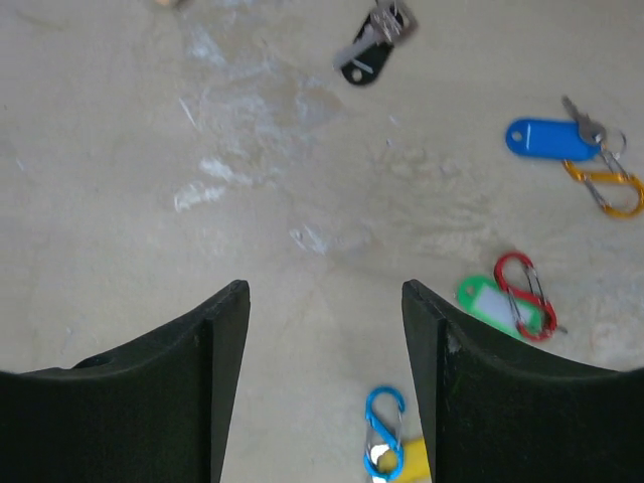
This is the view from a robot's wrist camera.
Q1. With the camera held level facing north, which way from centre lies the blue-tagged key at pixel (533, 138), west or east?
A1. east

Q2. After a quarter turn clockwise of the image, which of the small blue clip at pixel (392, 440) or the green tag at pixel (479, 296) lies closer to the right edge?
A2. the green tag

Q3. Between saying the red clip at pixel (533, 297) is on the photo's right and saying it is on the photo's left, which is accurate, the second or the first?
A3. the first

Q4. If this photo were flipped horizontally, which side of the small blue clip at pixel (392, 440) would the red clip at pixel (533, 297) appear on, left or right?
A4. left

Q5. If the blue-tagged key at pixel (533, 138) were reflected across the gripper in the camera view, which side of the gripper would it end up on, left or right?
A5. left

